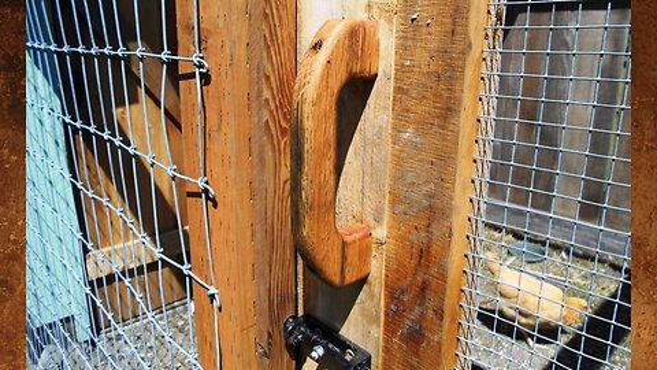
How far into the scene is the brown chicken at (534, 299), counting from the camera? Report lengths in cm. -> Maybe 252.3 cm.
